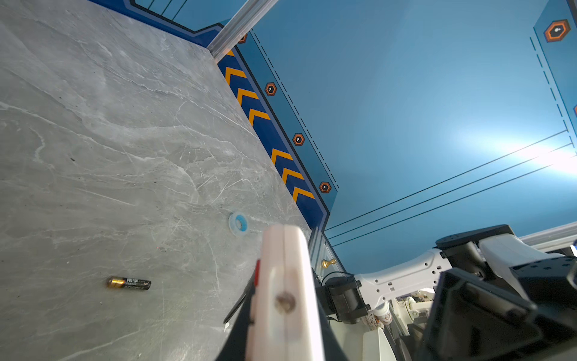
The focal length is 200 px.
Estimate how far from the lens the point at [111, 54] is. 36 centimetres
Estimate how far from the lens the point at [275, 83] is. 72 centimetres
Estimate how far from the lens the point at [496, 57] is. 53 centimetres
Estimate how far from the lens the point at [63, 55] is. 29 centimetres
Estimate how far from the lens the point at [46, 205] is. 22 centimetres
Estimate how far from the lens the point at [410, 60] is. 59 centimetres
